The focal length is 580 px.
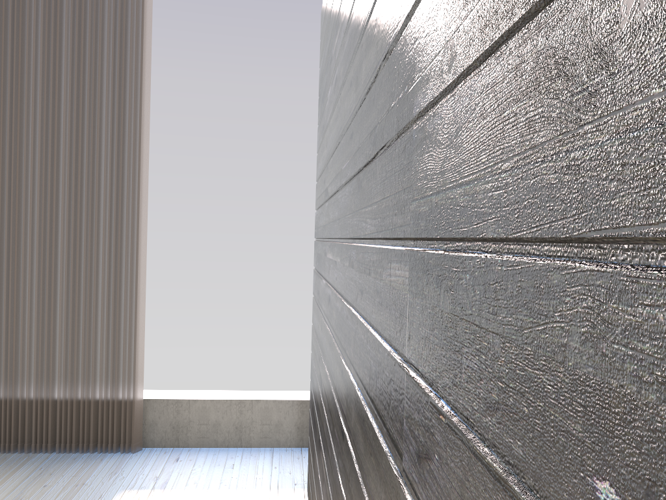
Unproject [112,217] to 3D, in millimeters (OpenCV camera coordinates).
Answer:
(-1135, -169, 2972)

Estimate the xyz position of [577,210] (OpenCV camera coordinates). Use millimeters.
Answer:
(110, -18, 259)

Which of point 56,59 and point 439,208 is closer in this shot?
point 439,208

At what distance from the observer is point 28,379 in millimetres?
2939

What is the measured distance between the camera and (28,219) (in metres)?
2.94

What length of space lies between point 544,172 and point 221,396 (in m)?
3.06

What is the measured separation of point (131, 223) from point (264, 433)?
1.32 metres

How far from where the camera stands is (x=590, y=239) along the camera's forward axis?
0.25 m

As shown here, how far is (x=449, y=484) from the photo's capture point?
442 mm

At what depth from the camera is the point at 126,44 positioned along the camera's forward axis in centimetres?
295

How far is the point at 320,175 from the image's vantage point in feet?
7.59

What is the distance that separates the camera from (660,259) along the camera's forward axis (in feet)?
0.69

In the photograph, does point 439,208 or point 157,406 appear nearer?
point 439,208

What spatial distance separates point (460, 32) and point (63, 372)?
301 cm

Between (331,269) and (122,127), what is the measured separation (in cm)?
185

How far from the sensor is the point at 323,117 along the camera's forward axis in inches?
85.3

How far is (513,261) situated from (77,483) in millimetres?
2811

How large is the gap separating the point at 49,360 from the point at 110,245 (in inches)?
26.2

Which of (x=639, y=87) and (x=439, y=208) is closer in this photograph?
(x=639, y=87)

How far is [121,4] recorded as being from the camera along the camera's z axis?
9.65ft

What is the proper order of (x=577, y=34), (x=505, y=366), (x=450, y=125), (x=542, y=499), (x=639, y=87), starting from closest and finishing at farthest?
(x=639, y=87) < (x=577, y=34) < (x=542, y=499) < (x=505, y=366) < (x=450, y=125)

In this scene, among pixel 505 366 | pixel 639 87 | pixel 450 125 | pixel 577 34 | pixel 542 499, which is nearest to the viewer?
pixel 639 87

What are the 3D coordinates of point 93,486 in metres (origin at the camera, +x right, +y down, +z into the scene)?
(-1.08, 1.06, 2.59)
